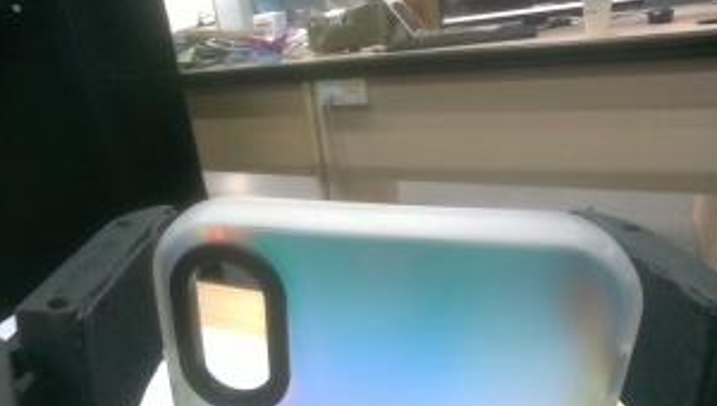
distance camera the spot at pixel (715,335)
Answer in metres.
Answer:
0.075 m
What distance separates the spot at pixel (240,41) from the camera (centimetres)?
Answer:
196.6 cm
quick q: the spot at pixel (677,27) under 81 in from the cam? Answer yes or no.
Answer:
yes
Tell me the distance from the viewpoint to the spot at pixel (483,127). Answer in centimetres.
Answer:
158.3 cm
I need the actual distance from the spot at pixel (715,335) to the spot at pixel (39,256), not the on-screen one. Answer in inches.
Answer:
61.1 in
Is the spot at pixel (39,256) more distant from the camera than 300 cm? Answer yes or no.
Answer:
no
